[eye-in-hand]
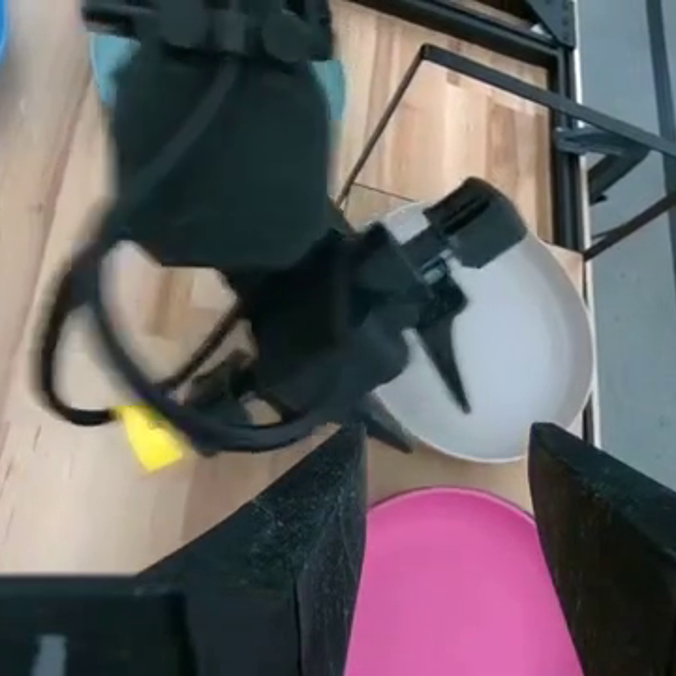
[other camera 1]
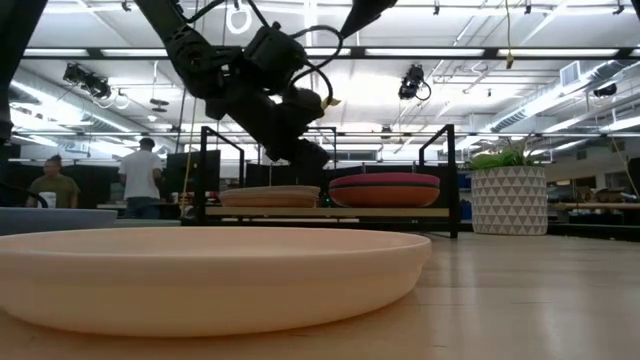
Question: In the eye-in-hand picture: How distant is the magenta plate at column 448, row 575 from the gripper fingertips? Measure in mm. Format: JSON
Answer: {"value_mm": 266}

